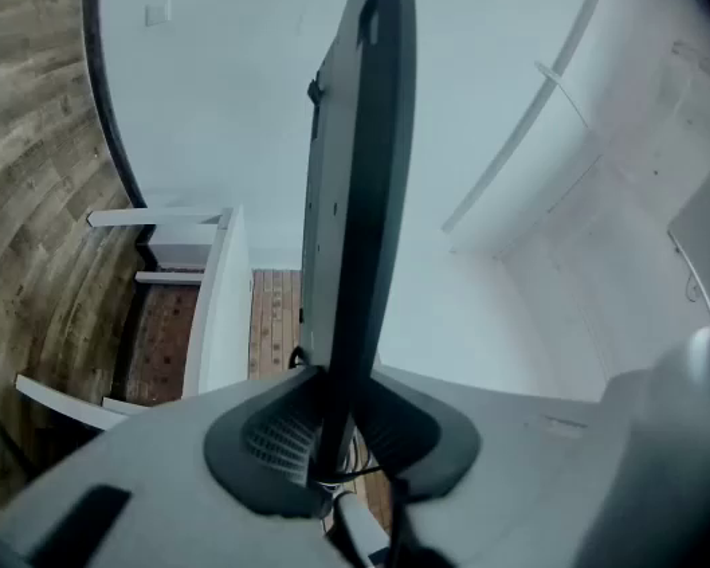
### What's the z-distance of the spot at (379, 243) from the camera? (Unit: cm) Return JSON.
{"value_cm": 6.7}

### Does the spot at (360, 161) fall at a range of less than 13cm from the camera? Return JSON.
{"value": true}

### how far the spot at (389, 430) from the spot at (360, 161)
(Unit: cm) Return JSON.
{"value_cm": 10.3}

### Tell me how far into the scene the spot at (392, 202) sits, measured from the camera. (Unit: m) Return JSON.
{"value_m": 0.063}

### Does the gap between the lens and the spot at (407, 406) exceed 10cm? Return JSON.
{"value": false}

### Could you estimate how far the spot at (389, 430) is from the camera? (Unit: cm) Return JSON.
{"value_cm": 7.6}

